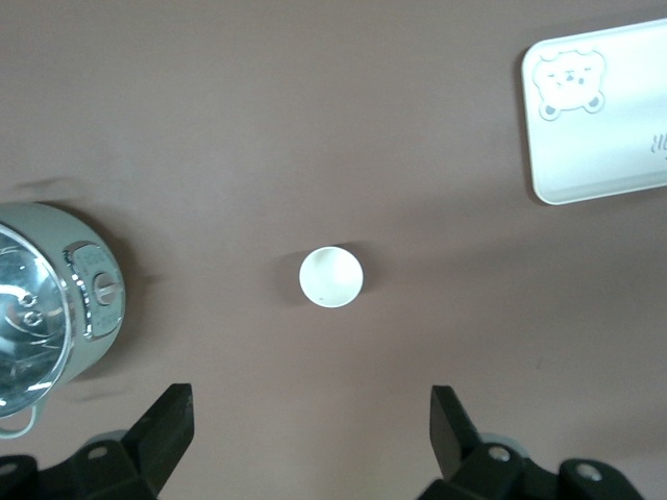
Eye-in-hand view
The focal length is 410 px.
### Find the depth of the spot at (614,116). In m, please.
0.561m.

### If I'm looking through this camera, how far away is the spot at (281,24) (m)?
0.532m.

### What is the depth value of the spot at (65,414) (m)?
0.605m.

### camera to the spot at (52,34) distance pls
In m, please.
0.524m.

